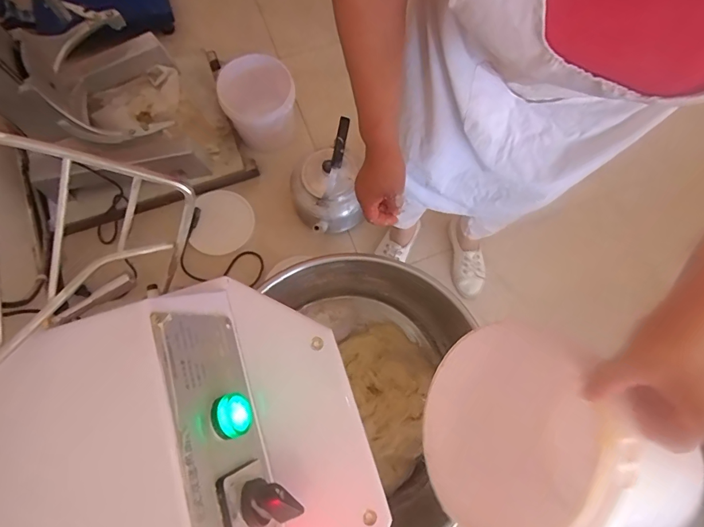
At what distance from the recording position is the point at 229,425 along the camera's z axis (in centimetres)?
27.6

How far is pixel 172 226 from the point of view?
109.5cm

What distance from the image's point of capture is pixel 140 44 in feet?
3.06

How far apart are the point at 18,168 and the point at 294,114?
0.66 meters

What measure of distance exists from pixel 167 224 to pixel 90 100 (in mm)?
328

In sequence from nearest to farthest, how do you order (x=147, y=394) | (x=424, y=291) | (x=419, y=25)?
(x=147, y=394), (x=419, y=25), (x=424, y=291)

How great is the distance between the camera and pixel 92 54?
2.858 feet

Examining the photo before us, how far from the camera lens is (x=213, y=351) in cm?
30.5

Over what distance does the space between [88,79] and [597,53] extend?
39.72 inches

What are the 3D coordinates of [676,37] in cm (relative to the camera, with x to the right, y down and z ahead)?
(17.5, -12.2, 21.9)

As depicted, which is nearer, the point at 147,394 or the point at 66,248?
the point at 147,394

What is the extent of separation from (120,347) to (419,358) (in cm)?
62.2

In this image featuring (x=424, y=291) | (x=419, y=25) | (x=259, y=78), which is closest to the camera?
(x=419, y=25)

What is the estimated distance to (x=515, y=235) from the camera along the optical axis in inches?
45.90

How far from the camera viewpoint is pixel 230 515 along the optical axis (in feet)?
0.82

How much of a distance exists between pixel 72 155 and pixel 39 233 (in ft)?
3.10

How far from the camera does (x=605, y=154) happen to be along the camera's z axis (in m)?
0.54

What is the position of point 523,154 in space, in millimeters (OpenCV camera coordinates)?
(246, -157, 583)

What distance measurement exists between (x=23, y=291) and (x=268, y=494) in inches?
40.97

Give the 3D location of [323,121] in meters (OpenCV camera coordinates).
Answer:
(-0.078, -0.392, 1.122)

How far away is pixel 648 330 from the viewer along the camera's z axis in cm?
29.5

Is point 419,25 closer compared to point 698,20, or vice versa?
point 698,20

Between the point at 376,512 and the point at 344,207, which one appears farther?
the point at 344,207
